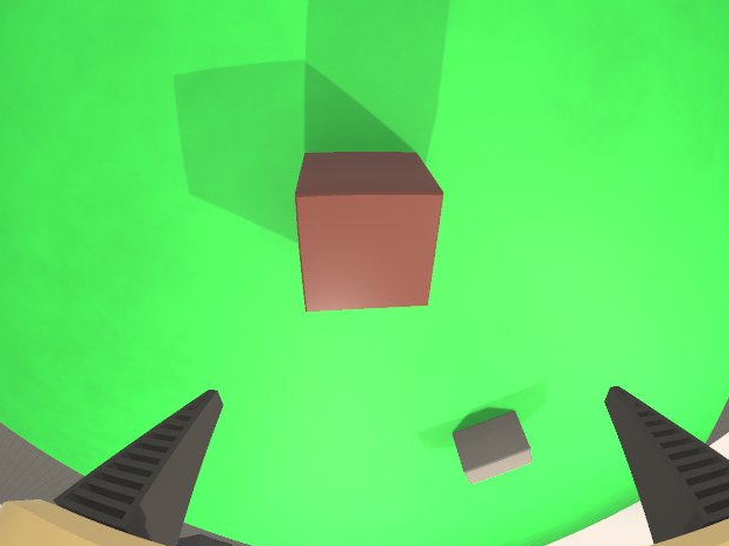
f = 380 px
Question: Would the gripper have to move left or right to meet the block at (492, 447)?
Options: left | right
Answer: right

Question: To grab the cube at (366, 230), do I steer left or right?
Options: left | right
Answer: left

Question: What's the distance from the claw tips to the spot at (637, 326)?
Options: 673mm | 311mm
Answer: 311mm

